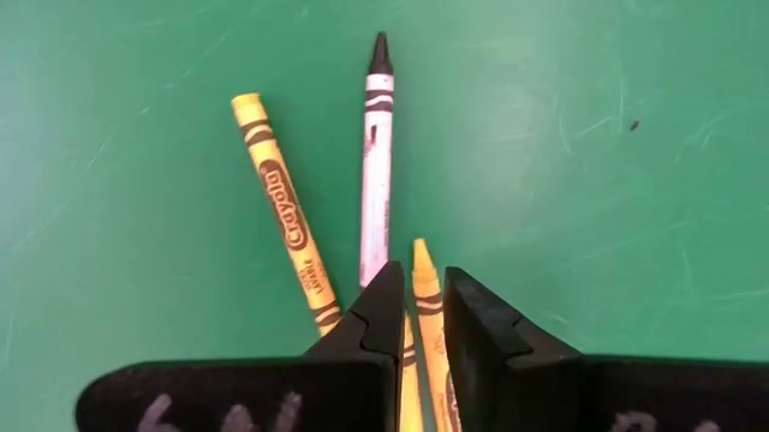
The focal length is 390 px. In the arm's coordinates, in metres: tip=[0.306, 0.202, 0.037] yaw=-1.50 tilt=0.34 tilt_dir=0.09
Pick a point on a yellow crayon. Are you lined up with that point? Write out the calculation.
Yellow crayon: at (423, 294)
Where the gripper would land: (420, 271)
Offset right in the picture ≈ 0.001 m
Offset up in the picture ≈ -0.007 m
Picture right, in the arm's axes = (cos(yaw), sin(yaw)) = (cos(-1.50), sin(-1.50)) = (0.071, -0.997)
Picture up, in the arm's axes = (-sin(yaw), cos(yaw)) = (0.997, 0.071)
Move = offset right × picture right + offset up × picture up = 0.001 × (0.071, -0.997) + (-0.007) × (0.997, 0.071) = (-0.007, -0.001) m
Goal = tip + move = (0.306, 0.202) + (-0.007, -0.001) = (0.299, 0.201) m
Length of the move = √((-0.007)² + (-0.001)²) = 0.007 m
Lined up (within 0.02 m)? 0.007 < 0.02, so yes
